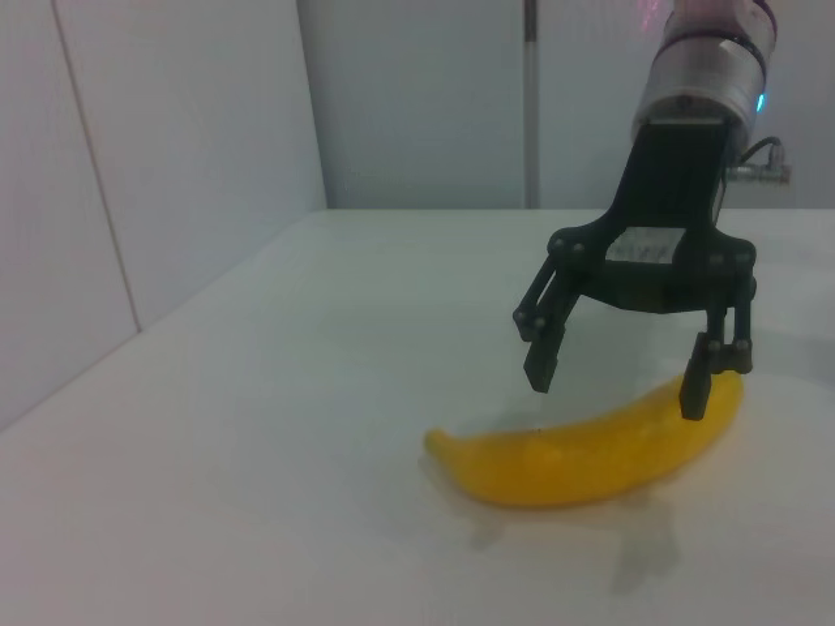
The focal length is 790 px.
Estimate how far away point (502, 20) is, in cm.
80.5
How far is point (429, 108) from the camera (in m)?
0.867
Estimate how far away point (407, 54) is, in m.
0.849
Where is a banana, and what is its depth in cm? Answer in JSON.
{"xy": [587, 462], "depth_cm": 38.9}
